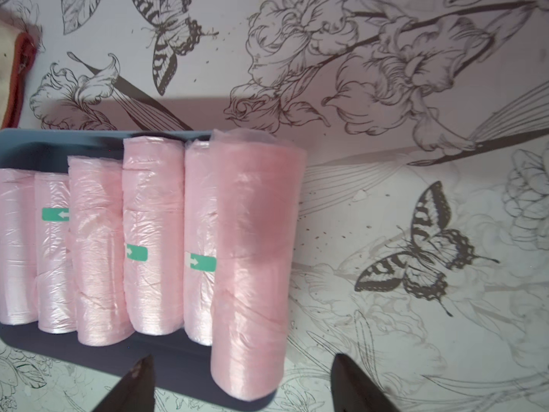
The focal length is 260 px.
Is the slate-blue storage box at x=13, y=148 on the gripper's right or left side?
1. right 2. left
2

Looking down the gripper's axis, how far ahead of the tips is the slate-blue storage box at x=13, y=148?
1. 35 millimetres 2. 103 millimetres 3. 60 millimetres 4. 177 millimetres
4

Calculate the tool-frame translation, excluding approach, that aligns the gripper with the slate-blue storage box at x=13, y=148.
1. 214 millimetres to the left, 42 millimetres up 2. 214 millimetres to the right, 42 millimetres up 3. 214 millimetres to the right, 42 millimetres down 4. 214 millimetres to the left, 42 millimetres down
1

